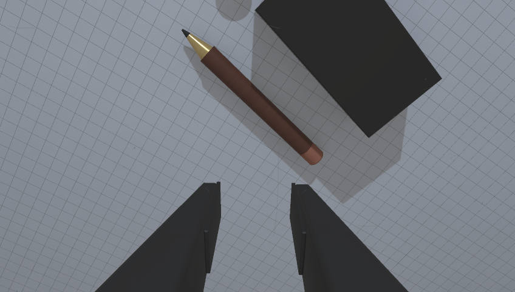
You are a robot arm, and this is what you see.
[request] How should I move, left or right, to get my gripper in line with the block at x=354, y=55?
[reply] For the block at x=354, y=55, it's right.
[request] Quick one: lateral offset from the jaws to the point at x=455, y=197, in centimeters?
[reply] 17.0 cm right.
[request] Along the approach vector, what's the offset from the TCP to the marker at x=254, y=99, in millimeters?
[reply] Around 107 mm forward.
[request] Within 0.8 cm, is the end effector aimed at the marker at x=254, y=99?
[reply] no
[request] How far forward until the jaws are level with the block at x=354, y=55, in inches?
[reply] Roughly 3.2 in ahead of the tips.
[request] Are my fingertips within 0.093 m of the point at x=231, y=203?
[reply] no
